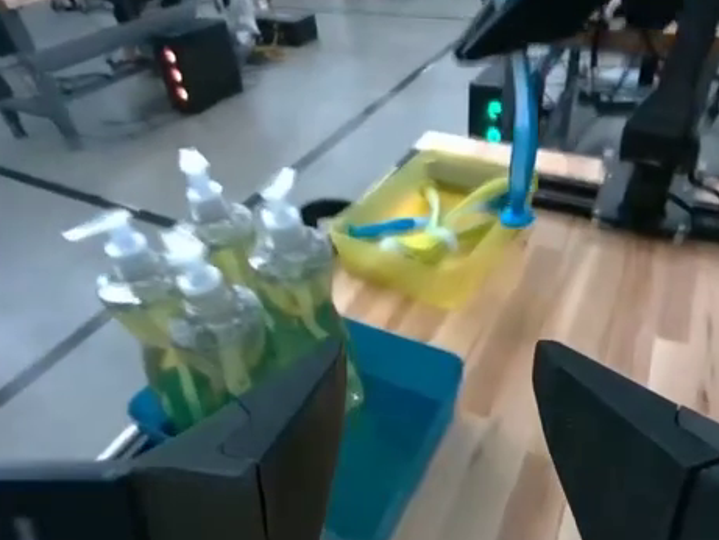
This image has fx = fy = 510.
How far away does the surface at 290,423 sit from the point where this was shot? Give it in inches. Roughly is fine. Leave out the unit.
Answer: 3
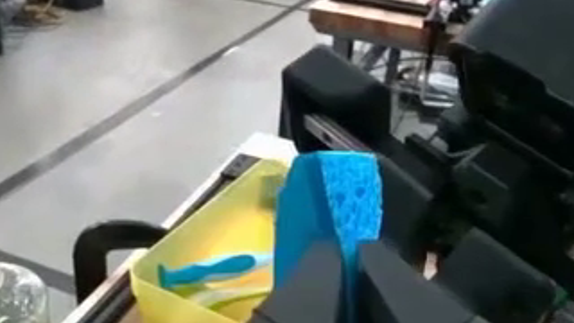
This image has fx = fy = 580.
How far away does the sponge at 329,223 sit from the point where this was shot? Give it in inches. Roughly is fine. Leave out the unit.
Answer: 4
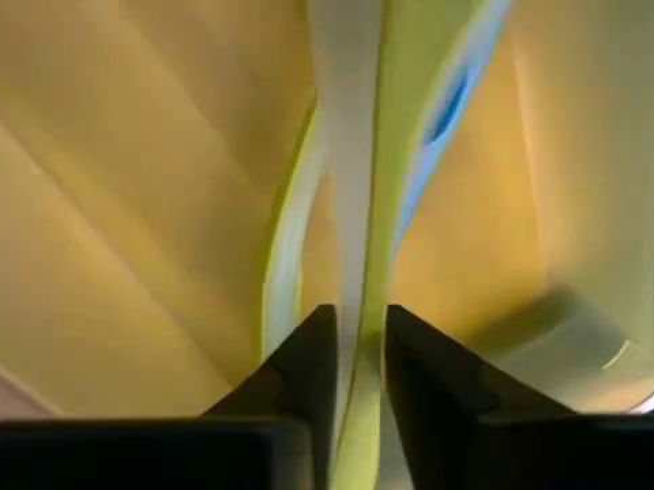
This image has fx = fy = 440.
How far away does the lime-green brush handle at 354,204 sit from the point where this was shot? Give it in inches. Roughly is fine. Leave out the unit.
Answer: 5
